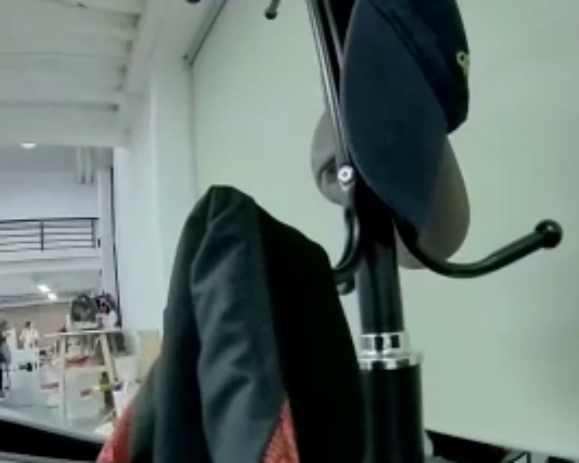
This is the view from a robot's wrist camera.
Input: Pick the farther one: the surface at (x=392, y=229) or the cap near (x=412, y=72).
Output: surface at (x=392, y=229)
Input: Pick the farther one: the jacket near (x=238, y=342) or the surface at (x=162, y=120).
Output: surface at (x=162, y=120)
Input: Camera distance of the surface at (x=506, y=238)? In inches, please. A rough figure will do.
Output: 19
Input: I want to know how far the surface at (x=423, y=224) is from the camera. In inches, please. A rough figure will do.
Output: 8
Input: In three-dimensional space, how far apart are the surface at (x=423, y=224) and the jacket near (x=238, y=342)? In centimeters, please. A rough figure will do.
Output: 16
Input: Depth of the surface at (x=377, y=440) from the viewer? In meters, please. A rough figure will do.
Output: 0.18
